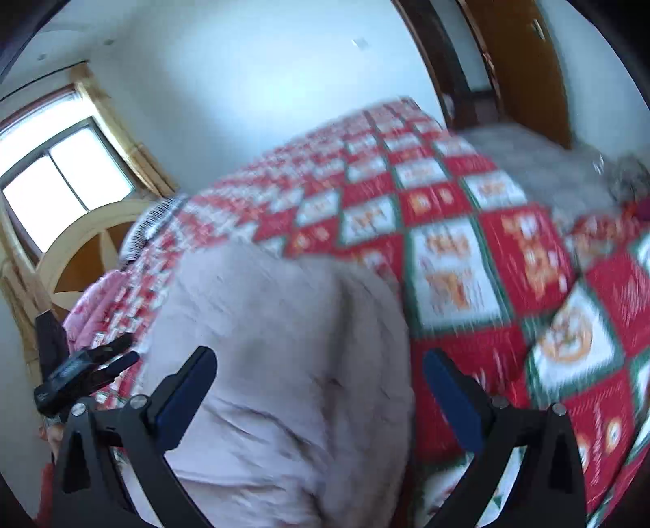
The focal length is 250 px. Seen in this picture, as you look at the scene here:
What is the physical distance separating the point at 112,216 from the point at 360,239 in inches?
74.33

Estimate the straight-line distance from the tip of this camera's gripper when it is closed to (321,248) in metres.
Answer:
0.245

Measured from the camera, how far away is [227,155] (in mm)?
2142

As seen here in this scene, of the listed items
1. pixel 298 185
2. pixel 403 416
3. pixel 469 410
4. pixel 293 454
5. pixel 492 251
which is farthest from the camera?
pixel 298 185

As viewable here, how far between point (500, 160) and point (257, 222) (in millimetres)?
1722

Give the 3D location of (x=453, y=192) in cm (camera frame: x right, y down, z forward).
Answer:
(19.6, -12.1, 30.9)

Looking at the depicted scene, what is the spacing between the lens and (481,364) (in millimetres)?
154

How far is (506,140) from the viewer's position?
1.393 metres

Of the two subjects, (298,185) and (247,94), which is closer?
(298,185)

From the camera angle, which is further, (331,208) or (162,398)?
(331,208)

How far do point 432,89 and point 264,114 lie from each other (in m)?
1.514

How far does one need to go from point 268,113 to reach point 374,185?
1.996 metres

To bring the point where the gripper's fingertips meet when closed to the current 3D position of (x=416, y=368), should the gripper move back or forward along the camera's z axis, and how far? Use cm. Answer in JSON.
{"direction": "forward", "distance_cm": 5.2}

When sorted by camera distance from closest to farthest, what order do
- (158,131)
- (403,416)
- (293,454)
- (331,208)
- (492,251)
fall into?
(293,454) → (403,416) → (492,251) → (331,208) → (158,131)

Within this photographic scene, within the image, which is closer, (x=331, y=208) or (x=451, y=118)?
(x=331, y=208)

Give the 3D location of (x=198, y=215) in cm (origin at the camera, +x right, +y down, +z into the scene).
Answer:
(-54.1, -27.1, 99.9)

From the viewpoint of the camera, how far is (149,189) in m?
1.685

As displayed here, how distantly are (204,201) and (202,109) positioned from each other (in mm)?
1418

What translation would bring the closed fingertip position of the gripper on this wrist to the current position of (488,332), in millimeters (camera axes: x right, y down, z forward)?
(139, 11, 38)

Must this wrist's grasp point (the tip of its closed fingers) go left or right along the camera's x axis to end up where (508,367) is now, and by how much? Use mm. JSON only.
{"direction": "right", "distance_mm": 143}

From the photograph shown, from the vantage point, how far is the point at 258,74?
157.4 cm

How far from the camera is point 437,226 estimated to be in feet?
0.918

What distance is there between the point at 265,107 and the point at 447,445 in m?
2.400

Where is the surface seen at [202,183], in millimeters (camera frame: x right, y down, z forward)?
(-1255, -999, 2344)

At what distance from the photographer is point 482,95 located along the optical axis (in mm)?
2273

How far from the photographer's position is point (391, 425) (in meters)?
0.146

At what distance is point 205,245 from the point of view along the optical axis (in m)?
0.631
